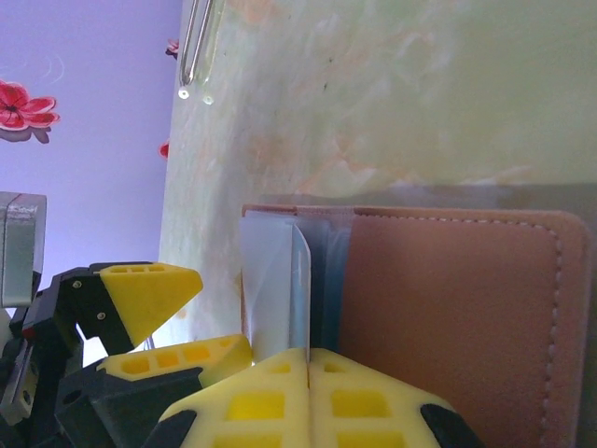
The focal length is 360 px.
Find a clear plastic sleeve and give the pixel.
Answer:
(275, 280)

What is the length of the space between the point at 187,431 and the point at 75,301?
202 millimetres

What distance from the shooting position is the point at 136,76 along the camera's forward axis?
23.86 inches

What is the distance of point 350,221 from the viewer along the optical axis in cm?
10.8

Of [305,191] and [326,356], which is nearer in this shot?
[326,356]

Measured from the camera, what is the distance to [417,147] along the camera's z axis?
98 millimetres

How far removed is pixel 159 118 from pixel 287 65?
519mm

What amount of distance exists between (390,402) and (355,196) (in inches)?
2.73

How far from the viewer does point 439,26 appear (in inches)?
3.71

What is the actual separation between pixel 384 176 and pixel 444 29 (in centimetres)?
4.1

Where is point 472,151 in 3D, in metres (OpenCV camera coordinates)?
(0.039, -0.017, 0.083)

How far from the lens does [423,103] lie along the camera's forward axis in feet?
0.32

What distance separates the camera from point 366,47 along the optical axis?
0.12 m

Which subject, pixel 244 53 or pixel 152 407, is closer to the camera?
pixel 152 407

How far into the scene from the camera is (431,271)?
8.1cm

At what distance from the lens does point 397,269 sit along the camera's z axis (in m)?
0.09

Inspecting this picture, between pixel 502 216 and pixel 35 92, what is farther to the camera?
pixel 35 92

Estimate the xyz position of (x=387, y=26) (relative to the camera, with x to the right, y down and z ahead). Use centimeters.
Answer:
(2.7, -6.2, 11.3)
